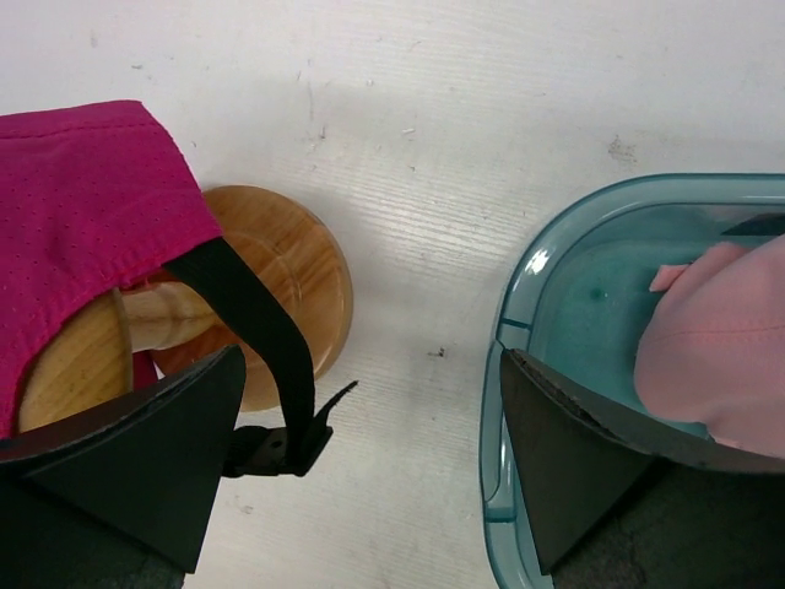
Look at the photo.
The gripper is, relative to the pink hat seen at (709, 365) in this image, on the left.
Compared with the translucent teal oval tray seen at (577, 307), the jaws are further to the left in the image.
